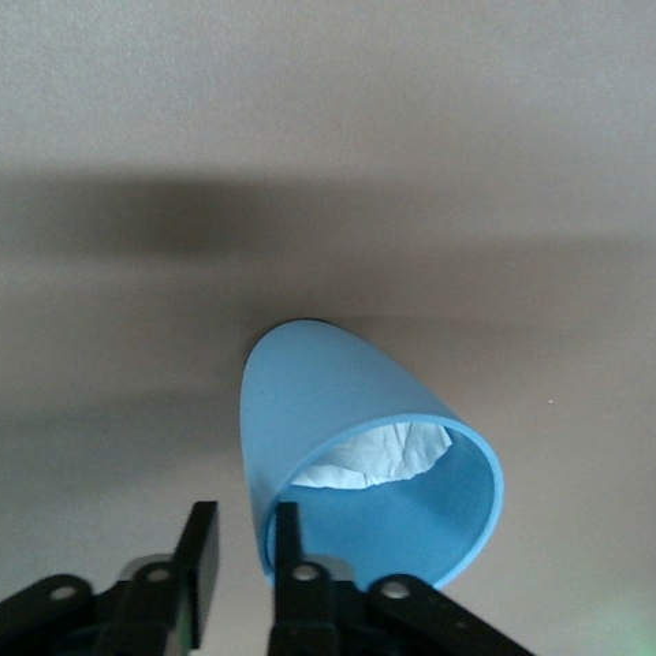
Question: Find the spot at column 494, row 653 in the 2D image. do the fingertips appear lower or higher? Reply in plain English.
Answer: In the 2D image, the fingertips appear higher than the spot at column 494, row 653.

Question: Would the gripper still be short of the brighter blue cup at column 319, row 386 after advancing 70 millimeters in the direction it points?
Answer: no

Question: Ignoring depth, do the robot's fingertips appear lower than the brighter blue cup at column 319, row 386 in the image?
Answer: Yes.

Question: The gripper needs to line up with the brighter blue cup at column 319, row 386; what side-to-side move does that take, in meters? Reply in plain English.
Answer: Taken left-right from the claw, the brighter blue cup at column 319, row 386 is located 0.024 meters to the right.

